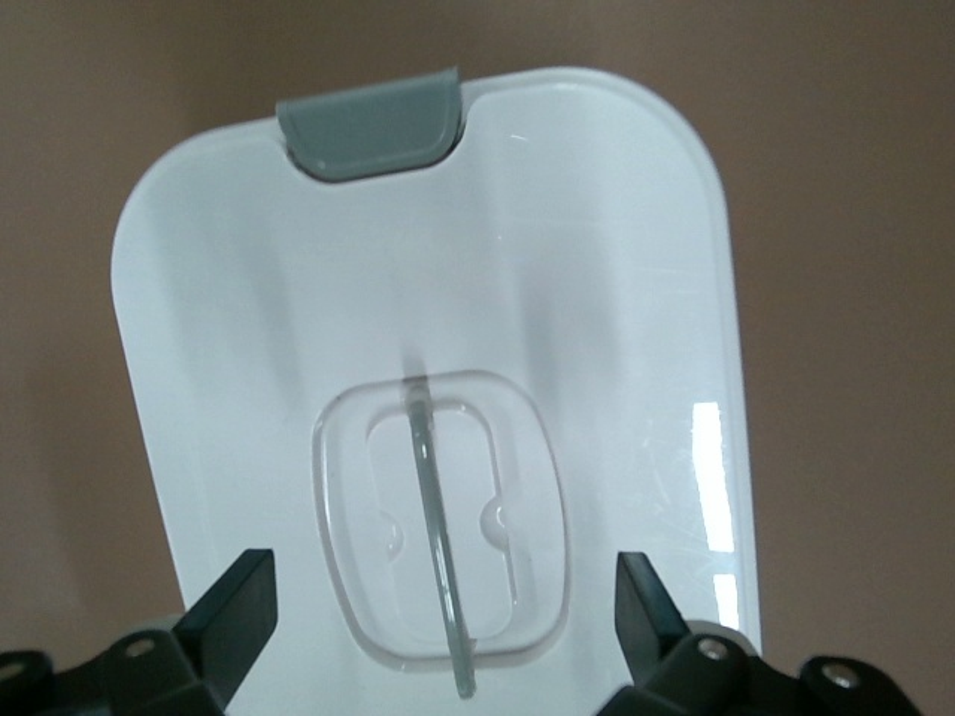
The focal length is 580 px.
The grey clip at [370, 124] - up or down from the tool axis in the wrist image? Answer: up
